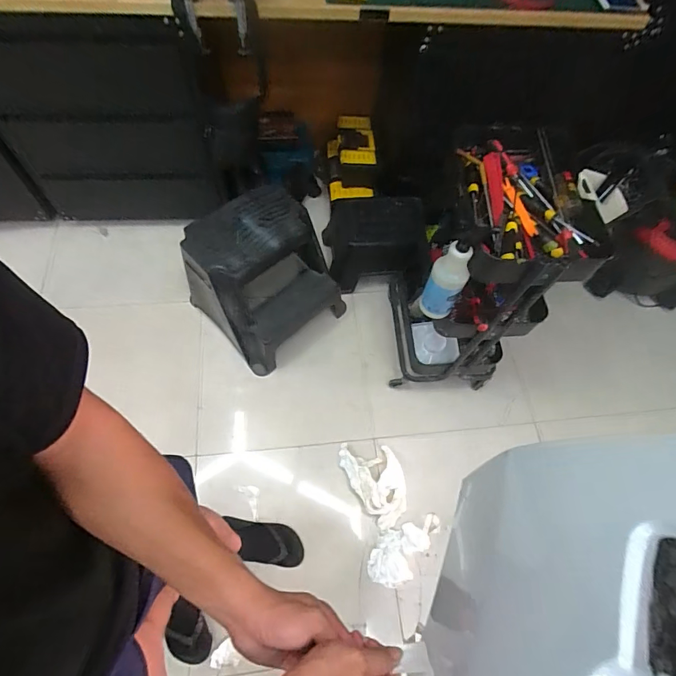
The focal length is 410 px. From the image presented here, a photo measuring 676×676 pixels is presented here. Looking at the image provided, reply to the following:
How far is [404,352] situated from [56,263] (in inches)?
58.24

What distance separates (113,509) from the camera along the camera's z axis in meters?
0.37

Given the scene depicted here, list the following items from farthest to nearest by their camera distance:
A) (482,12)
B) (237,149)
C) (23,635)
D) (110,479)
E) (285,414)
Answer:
(285,414), (237,149), (482,12), (110,479), (23,635)

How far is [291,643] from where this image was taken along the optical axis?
0.39m

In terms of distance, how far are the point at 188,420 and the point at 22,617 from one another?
1.29 meters

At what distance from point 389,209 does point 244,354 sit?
0.80 metres

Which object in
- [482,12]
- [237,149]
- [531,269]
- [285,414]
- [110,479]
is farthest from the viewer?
[285,414]

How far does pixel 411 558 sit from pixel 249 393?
2.587 ft

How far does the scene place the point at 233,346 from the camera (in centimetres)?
156.0

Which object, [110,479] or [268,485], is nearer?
[110,479]

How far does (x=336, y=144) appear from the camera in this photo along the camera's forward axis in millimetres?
1700

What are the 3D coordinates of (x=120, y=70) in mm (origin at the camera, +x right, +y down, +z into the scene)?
(-640, -788, 1211)

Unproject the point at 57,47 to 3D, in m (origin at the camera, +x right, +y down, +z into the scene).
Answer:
(-0.814, -0.842, 1.191)

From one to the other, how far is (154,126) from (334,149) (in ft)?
2.33

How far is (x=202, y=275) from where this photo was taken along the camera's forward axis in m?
1.37

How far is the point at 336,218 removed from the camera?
5.830 feet

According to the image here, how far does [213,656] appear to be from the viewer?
45.15 inches

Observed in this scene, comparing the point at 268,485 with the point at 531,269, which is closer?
the point at 531,269

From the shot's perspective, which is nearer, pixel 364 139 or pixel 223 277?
pixel 223 277

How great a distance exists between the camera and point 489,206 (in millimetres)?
974

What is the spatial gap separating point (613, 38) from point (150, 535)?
162.2cm

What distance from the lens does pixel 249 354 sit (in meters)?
1.53

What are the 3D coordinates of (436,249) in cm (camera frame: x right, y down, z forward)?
(30.9, -27.9, 129.6)
